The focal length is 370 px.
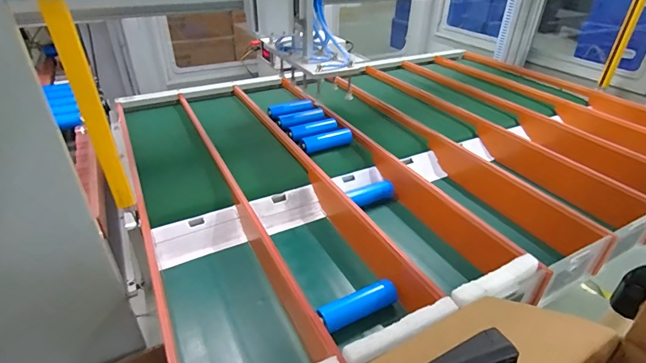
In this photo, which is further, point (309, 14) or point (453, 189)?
point (453, 189)

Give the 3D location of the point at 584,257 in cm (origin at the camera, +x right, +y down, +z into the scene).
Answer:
(43.3, 12.6, 61.8)

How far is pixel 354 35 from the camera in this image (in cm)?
265.5

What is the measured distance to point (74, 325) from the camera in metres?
0.56

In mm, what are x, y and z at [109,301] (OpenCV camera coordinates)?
(-331, 185, 576)

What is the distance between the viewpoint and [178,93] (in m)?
1.20

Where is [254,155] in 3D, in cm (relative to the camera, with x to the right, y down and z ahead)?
(-17.6, -6.7, 95.1)

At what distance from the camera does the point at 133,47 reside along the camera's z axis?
4.500ft

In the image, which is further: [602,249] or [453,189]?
[453,189]

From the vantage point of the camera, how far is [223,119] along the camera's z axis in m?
1.10

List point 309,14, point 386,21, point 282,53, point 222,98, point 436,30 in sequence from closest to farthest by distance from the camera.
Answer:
point 309,14 < point 282,53 < point 222,98 < point 436,30 < point 386,21

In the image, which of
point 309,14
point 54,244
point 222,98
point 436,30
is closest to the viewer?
point 54,244

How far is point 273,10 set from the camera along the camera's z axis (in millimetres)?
805

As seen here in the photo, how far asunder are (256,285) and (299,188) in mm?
256

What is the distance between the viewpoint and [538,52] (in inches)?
61.01

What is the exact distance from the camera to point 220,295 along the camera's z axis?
63.0 cm

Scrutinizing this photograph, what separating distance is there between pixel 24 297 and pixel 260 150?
1.919 ft

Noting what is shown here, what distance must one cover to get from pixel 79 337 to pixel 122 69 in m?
1.09

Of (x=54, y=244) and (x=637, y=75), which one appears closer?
(x=54, y=244)

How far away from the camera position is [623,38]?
3.852 ft

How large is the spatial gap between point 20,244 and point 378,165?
0.70 metres

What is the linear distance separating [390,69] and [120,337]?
50.22 inches

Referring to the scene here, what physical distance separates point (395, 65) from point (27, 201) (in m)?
1.36
